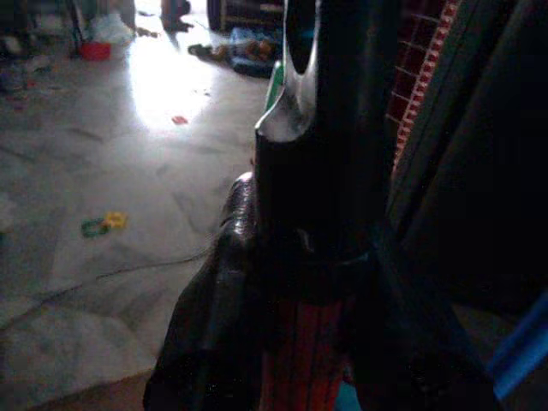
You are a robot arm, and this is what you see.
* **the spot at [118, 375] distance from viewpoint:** 79.7 centimeters
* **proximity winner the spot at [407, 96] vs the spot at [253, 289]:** the spot at [253, 289]
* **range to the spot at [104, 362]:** 81.5 centimeters
